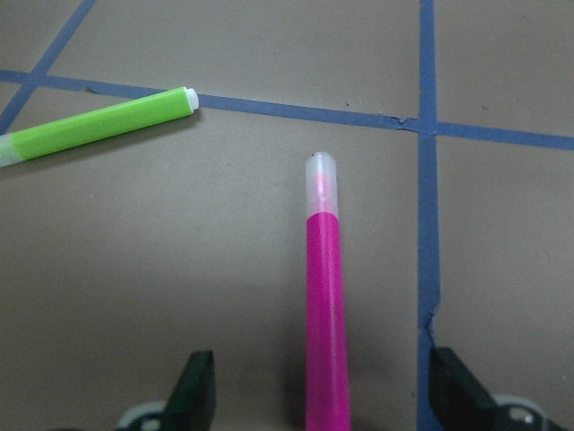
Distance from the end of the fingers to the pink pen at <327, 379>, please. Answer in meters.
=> 0.006 meters.
